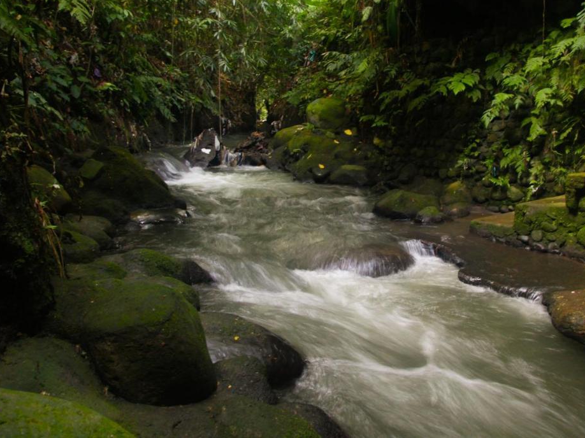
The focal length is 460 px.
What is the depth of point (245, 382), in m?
2.695
